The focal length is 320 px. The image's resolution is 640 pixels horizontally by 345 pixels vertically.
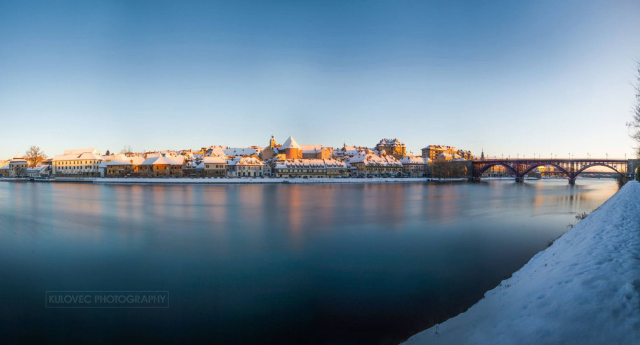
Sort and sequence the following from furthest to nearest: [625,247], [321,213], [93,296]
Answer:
[321,213], [93,296], [625,247]

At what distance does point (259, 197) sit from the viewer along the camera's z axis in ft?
106

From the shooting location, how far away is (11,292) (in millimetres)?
7133

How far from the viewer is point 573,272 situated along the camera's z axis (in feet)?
16.2

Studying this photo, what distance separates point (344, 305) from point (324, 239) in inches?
237

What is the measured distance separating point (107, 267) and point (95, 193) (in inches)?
1403

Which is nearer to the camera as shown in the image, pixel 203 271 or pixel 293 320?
pixel 293 320

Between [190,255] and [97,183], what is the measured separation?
6397 centimetres

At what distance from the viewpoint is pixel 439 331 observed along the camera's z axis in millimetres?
4922

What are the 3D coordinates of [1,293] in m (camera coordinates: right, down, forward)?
(-7.10, 2.71, 7.06)

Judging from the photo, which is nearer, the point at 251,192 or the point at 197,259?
the point at 197,259

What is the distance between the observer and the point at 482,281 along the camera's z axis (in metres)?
7.80

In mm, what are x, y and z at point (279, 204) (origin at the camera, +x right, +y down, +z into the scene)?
(-3385, 2645, 26344)

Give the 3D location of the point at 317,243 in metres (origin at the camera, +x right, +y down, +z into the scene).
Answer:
(-0.10, 2.68, 11.92)

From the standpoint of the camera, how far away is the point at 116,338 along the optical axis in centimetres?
541

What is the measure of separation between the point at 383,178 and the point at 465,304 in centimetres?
6239

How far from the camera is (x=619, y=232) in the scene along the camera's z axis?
22.4 feet

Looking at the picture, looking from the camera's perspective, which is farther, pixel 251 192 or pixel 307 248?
pixel 251 192

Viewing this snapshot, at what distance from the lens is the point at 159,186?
51.7 meters

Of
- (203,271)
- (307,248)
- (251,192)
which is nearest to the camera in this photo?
(203,271)

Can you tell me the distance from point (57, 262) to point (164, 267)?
336cm

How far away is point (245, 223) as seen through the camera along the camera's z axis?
16.5m

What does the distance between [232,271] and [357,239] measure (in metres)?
5.60
